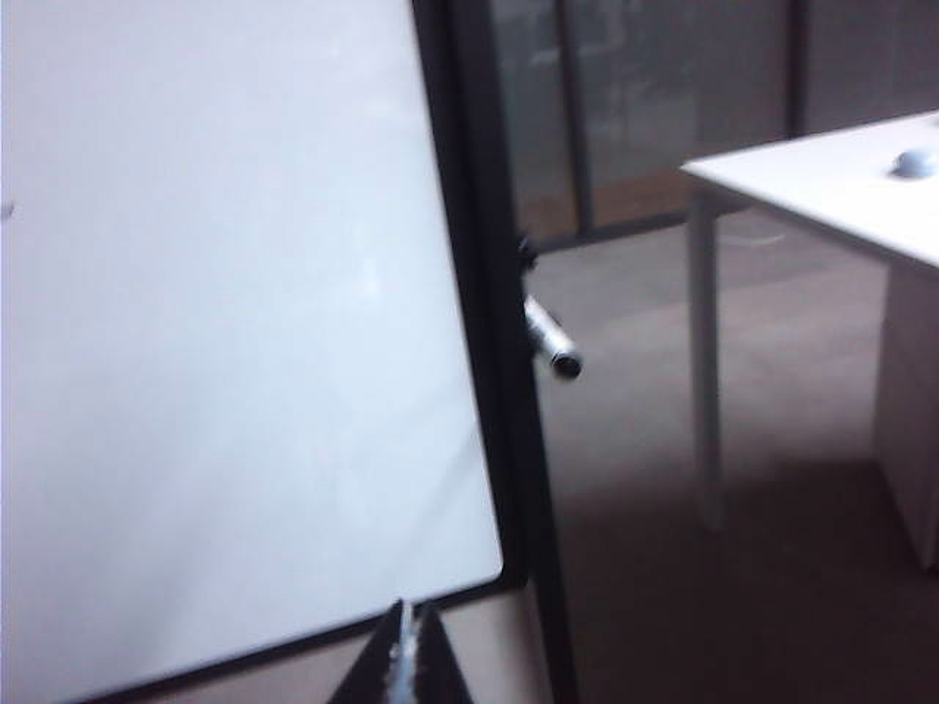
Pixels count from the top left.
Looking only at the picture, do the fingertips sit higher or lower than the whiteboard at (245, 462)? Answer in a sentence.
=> The fingertips are lower in the picture.
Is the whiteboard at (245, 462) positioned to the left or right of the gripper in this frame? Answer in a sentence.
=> To bring the tool in line with the whiteboard at (245, 462), nudge it left.
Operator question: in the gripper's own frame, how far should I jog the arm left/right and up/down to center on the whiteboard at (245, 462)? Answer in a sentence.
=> The in-plane displacement from the gripper axis to the whiteboard at (245, 462) amounts to 13.6 centimeters to the left and 18.7 centimeters down.
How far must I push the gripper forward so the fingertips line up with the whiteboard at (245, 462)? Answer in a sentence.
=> The fingertips would come level with the whiteboard at (245, 462) after a forward move of 24.3 centimeters.
